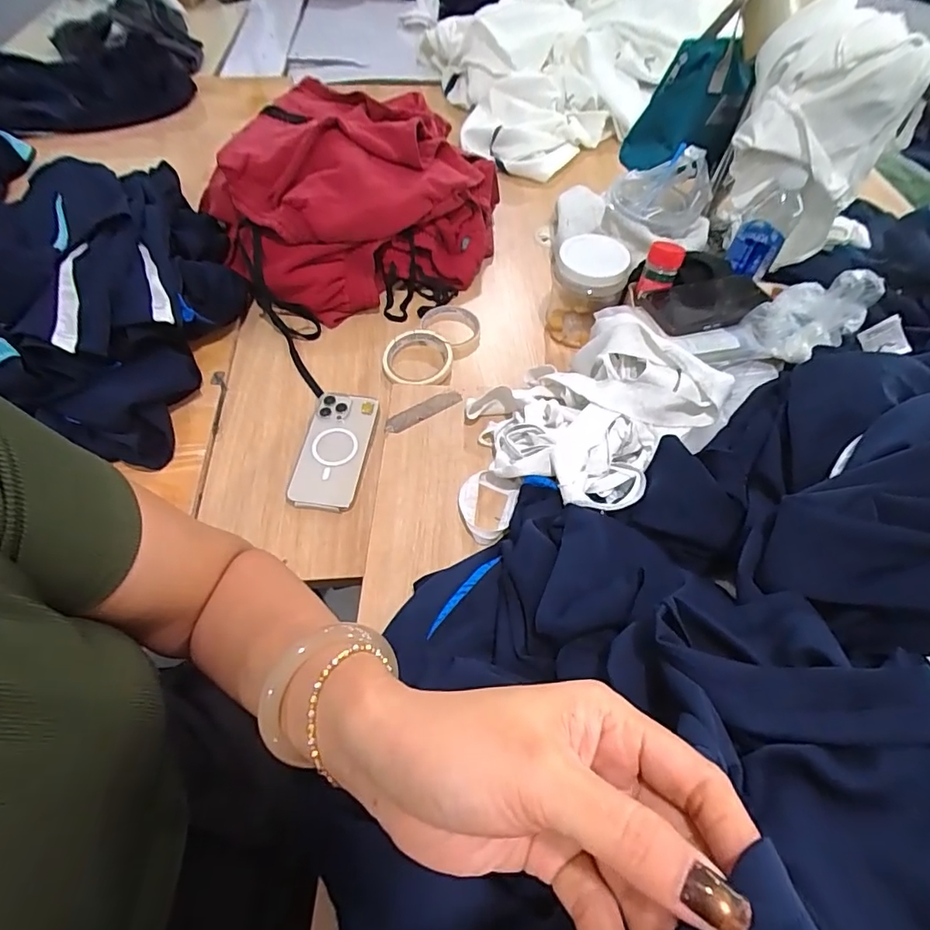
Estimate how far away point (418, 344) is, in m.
0.701
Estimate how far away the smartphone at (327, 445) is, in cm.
62.9
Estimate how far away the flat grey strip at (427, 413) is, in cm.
62.8
